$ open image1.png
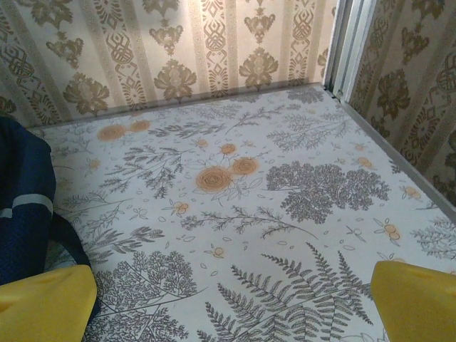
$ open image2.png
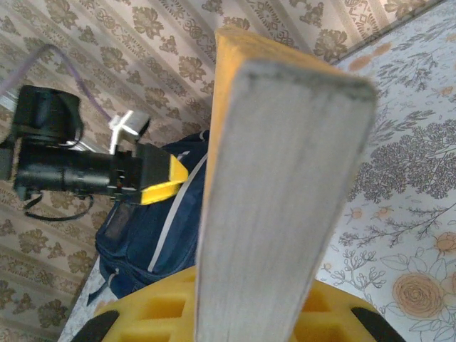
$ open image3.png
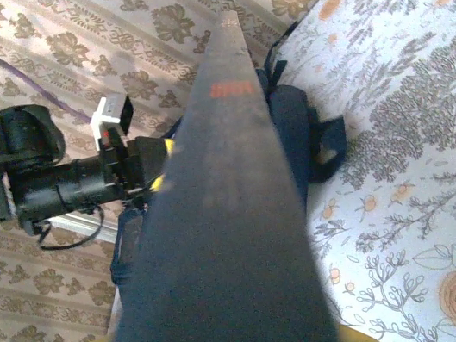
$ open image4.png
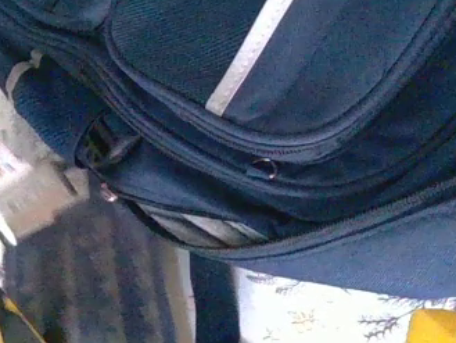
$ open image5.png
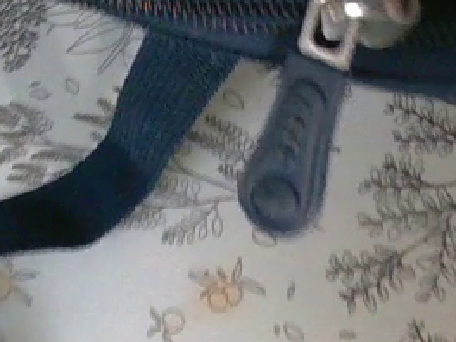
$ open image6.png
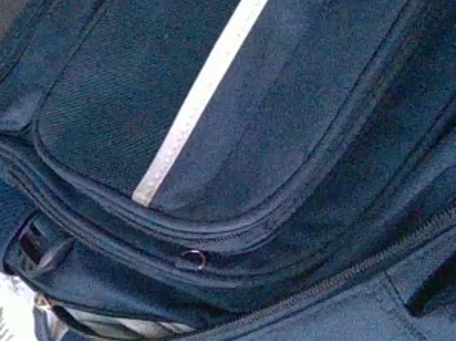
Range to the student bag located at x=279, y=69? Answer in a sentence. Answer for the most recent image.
The student bag located at x=279, y=69 is at a depth of 25.2 cm.
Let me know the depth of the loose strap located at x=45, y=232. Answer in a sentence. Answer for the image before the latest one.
From where the picture was taken, the loose strap located at x=45, y=232 is about 17.5 cm away.
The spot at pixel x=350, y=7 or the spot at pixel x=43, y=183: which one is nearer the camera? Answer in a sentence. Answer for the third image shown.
Of the spot at pixel x=350, y=7 and the spot at pixel x=43, y=183, nearest the camera position is the spot at pixel x=43, y=183.
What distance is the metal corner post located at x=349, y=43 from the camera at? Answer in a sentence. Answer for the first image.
Relative to the camera, the metal corner post located at x=349, y=43 sits at a depth of 44.2 cm.
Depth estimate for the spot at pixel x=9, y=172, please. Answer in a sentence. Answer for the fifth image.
Looking through the camera, the spot at pixel x=9, y=172 is about 19.4 cm away.
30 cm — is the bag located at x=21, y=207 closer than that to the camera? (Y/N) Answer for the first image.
Y
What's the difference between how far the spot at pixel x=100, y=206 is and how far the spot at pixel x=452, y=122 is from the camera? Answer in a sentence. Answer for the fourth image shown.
Relative to the camera, the spot at pixel x=100, y=206 is deeper than the spot at pixel x=452, y=122 by 14.9 cm.
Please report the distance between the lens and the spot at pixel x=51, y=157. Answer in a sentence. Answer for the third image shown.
Seen from the camera, the spot at pixel x=51, y=157 lies at a depth of 37.0 cm.
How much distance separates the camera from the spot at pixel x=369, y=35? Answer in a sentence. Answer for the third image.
The spot at pixel x=369, y=35 has a depth from the camera of 37.4 cm.
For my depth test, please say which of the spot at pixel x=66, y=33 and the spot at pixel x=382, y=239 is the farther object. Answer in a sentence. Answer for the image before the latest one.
Of the pair the spot at pixel x=66, y=33 and the spot at pixel x=382, y=239, the one farther out is the spot at pixel x=66, y=33.
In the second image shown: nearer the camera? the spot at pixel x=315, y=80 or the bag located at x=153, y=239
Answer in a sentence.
Looking at the spot at pixel x=315, y=80 and the bag located at x=153, y=239, the camera sits closer to the spot at pixel x=315, y=80.
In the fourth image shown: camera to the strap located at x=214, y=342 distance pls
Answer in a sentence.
The camera is separated from the strap located at x=214, y=342 by 28.6 cm.
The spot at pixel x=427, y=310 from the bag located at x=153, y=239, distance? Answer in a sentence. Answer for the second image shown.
The distance separating the spot at pixel x=427, y=310 and the bag located at x=153, y=239 is roughly 34.8 cm.
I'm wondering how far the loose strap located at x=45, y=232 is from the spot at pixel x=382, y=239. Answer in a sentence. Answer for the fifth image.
Measured point to point, the spot at pixel x=382, y=239 and the loose strap located at x=45, y=232 are 8.4 cm apart.
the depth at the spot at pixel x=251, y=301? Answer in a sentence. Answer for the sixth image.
From the lens, the spot at pixel x=251, y=301 is about 25.3 cm away.
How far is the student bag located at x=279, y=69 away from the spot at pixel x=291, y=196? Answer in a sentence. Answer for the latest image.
The actual distance between the student bag located at x=279, y=69 and the spot at pixel x=291, y=196 is close to 5.4 cm.
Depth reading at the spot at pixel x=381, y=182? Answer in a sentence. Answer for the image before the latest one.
The distance between the camera and the spot at pixel x=381, y=182 comes out to 15.9 cm.
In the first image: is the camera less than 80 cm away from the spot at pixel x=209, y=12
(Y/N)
Y
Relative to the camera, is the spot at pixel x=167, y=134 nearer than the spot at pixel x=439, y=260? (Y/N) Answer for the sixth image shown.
N
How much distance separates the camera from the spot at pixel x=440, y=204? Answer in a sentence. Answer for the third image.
The spot at pixel x=440, y=204 lies at roughly 23.8 cm from the camera.
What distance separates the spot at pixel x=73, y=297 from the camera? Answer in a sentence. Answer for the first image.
The distance between the camera and the spot at pixel x=73, y=297 comes out to 8.2 cm.
